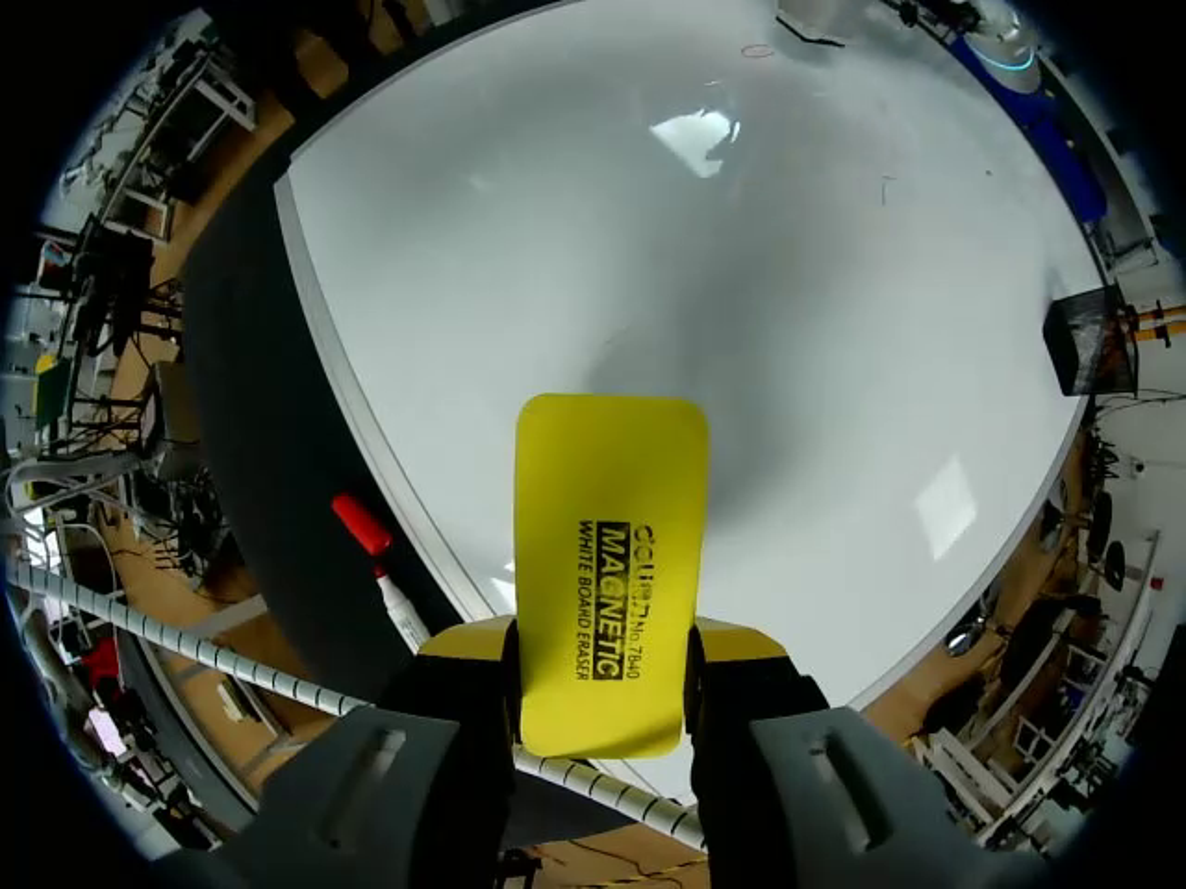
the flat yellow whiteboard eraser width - 2 inches
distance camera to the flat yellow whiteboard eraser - 4 inches
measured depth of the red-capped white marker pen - 7 inches
